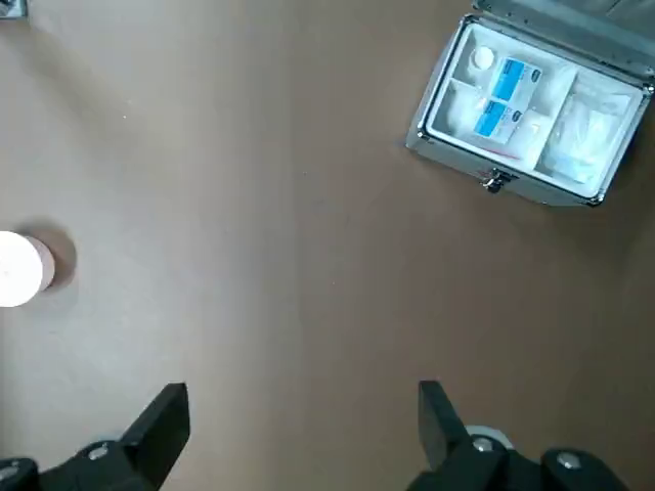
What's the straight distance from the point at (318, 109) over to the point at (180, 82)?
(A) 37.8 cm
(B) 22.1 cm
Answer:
(B) 22.1 cm
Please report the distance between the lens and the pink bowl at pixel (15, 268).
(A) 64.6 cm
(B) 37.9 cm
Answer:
(A) 64.6 cm
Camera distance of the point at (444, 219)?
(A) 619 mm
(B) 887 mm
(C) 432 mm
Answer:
(A) 619 mm
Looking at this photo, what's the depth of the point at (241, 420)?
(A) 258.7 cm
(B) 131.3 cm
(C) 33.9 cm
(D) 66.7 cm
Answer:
(D) 66.7 cm
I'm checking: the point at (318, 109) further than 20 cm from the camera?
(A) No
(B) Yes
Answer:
(B) Yes
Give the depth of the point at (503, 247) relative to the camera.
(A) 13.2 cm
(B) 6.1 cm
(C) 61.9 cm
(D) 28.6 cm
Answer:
(C) 61.9 cm
